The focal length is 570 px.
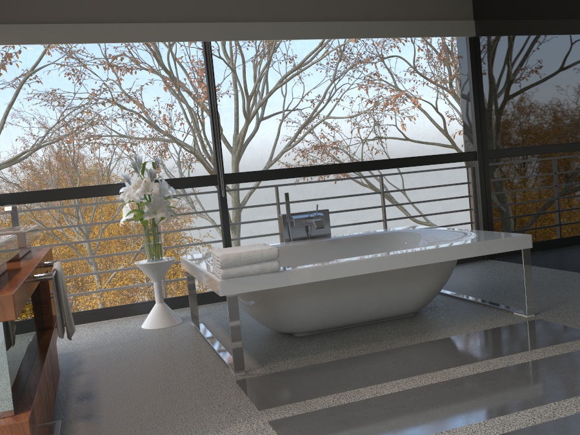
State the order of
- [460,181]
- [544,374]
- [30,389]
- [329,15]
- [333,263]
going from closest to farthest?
1. [30,389]
2. [544,374]
3. [333,263]
4. [329,15]
5. [460,181]

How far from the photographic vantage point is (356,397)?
252 cm

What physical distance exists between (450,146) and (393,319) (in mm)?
17007

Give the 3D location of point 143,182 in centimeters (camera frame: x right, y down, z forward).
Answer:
(-105, -25, 406)

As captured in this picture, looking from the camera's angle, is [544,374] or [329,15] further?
[329,15]

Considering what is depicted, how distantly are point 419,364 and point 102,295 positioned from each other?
111 feet

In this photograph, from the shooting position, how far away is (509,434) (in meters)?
2.06

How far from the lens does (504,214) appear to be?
5467mm

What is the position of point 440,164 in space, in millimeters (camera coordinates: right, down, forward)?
(1945, -678, 7435)

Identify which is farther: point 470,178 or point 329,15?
point 470,178

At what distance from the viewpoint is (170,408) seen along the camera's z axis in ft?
8.46

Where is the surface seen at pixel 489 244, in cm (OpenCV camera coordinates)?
(118, 16, 343)

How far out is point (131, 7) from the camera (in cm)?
451

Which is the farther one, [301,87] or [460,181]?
[460,181]

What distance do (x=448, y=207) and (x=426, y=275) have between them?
13.2 feet

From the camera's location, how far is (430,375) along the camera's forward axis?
271cm

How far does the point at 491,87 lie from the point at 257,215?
108 inches

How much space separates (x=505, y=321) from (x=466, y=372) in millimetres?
920

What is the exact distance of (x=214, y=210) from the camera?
766 centimetres

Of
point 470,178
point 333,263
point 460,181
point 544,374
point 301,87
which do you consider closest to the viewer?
point 544,374

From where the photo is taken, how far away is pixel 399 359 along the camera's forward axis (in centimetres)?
296

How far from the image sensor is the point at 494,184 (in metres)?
5.55

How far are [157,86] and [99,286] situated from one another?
105 ft
